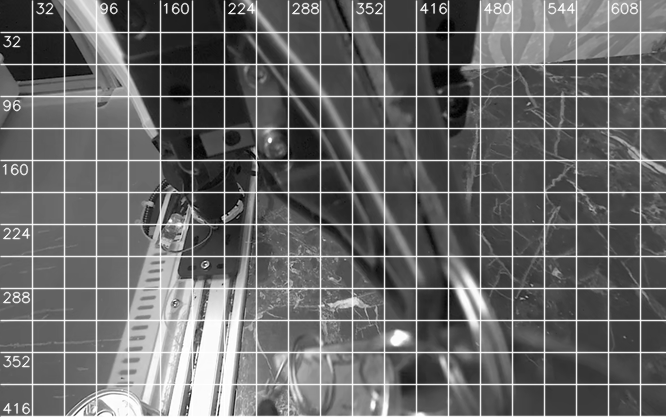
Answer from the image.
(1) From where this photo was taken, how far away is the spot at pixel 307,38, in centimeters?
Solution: 6.8 centimetres.
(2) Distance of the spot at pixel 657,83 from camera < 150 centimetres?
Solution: Yes.
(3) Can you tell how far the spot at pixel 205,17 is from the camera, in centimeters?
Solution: 9.1 centimetres.
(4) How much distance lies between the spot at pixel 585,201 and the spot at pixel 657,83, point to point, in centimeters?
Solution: 28.9 centimetres.
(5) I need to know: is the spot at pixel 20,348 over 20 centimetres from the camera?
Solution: Yes.
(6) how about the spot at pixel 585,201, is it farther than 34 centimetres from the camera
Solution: Yes.
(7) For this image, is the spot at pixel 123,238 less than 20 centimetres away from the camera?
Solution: No.
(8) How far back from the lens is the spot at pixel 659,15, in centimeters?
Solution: 67.3 centimetres.
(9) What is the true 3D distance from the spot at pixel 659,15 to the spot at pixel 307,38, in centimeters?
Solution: 87.8 centimetres.
